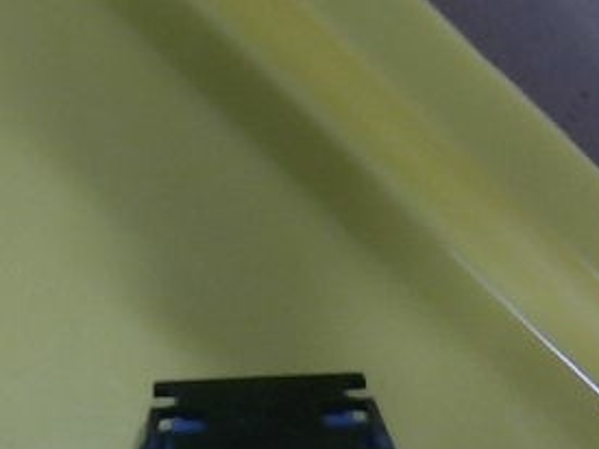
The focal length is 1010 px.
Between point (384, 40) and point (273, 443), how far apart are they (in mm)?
70

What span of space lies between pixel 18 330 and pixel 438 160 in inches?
3.43

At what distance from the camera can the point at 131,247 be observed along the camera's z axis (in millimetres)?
196

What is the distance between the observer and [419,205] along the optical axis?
0.200m

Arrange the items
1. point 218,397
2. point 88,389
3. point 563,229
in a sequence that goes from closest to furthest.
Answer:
point 218,397
point 563,229
point 88,389

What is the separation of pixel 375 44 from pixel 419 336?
0.207ft

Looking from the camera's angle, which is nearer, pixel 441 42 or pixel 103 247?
pixel 441 42

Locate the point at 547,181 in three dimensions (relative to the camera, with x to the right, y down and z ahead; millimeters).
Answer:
(41, -7, 175)

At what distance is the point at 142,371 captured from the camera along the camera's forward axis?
0.656 feet

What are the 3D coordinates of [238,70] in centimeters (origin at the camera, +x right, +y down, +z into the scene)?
(-1.2, -2.9, 19.4)

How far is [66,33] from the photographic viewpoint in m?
0.190

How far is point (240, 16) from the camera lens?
0.191 m

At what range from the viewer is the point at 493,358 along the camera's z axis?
8.16 inches

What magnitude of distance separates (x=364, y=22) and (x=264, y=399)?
0.212 ft

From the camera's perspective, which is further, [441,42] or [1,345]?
[1,345]

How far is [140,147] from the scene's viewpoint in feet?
0.637

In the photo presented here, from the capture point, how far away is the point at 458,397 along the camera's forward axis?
8.19 inches

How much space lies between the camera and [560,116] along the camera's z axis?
0.666 feet

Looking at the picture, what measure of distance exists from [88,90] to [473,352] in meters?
0.092

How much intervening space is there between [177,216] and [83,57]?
0.036m

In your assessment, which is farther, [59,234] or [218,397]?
[59,234]

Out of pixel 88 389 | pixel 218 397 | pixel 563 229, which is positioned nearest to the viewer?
pixel 218 397

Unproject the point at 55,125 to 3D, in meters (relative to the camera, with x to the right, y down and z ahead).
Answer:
(-0.047, -0.019, 0.192)
